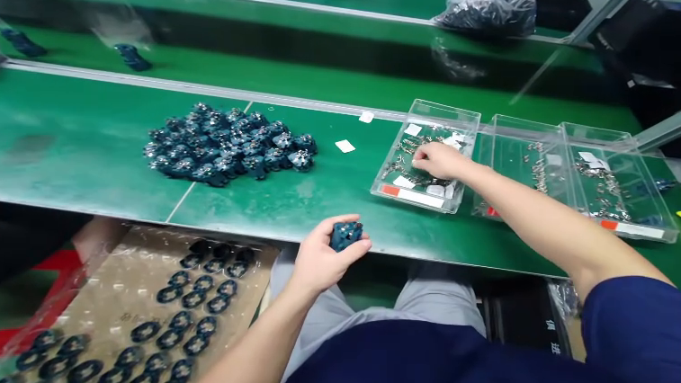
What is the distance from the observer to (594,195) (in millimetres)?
560

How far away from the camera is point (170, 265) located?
845mm

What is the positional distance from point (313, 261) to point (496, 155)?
517 millimetres

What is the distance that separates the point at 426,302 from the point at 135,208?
24.69 inches

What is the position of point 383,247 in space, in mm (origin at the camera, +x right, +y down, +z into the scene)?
(76, 124, 494)

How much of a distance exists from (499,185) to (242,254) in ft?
2.392

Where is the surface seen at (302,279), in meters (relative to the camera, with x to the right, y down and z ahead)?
(-0.043, 0.137, 0.359)

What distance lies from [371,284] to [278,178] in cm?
79.4

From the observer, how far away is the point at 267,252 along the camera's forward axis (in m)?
0.831

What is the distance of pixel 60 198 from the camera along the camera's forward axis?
55.8 centimetres

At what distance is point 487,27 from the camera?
80.9cm

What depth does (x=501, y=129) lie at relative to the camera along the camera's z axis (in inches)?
25.68

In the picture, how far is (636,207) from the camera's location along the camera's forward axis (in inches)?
21.48

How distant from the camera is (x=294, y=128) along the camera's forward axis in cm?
62.7

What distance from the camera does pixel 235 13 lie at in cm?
112.4

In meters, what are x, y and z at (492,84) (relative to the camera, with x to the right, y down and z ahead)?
(0.702, -0.648, 1.178)
